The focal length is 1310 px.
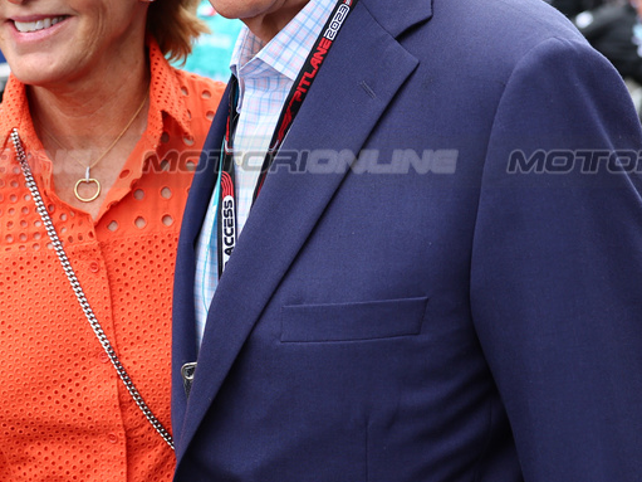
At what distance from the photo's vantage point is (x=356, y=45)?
125cm

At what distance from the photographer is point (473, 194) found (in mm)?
1135

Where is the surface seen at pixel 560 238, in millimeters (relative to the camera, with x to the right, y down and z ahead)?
(203, -2, 1099)

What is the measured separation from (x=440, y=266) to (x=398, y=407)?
13 cm

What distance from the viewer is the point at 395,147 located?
47.4 inches

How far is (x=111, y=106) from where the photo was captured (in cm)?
173

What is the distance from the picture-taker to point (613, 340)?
43.7 inches

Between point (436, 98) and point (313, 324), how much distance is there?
0.23 m

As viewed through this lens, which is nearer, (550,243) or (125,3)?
(550,243)

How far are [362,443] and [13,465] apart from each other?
1.96 ft

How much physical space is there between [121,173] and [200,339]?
35 centimetres

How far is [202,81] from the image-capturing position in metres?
1.88

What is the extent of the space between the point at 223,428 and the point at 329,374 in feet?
0.52

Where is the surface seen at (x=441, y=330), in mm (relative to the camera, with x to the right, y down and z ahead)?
(106, 78, 1148)

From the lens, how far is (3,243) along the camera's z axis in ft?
5.31

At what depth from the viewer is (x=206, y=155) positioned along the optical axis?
151cm

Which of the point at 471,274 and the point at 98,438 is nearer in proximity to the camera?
the point at 471,274

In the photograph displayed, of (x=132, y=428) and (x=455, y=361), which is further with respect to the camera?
(x=132, y=428)

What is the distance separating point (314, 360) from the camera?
1.19 metres

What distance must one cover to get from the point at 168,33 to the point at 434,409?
0.83 meters

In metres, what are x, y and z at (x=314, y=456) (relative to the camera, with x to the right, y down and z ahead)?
(0.00, 0.20, 1.22)
